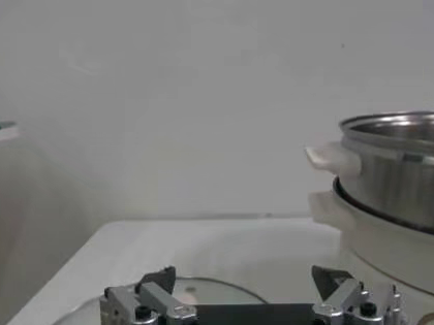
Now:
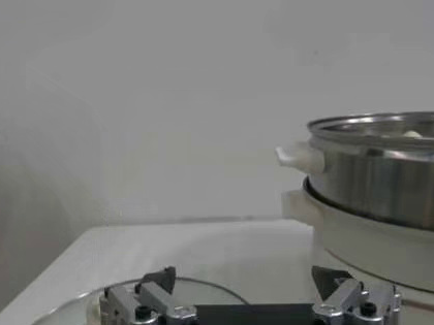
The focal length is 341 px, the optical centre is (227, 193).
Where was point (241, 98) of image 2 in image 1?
[263, 92]
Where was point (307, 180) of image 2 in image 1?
[337, 181]
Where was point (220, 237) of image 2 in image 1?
[239, 235]
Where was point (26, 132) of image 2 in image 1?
[44, 125]
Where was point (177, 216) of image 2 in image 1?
[194, 211]
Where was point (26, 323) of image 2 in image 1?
[47, 321]
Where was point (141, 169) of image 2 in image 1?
[159, 164]
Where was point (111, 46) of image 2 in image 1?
[130, 38]
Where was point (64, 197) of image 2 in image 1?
[81, 191]
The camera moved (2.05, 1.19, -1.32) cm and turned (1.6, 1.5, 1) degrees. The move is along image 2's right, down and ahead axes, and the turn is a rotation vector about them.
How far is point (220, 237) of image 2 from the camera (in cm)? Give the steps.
Match in image 1: (239, 235)
Lens distortion: small
With the camera's turn undone = (239, 235) rotated by (-1.6, -1.5, -1) degrees = (231, 245)
Disparity in x = 231 - 220 = 11 px
Pixels from centre = 231 - 227 = 4 px
Depth = (focal length · move right - pixels from centre · move ahead) / disparity = (341 · 2.05 - 4 · (-1.32)) / 11 = (699.05 - (-5.28)) / 11 = 704.33 / 11 = 64.0 cm
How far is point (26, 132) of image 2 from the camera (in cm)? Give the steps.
Match in image 1: (44, 125)
Lens distortion: small
With the camera's turn undone = (44, 125) rotated by (-1.6, -1.5, -1) degrees = (32, 137)
Disparity in x = 32 - 26 = 6 px, too small to triangulate
Estimated depth ≈ 66.3 cm
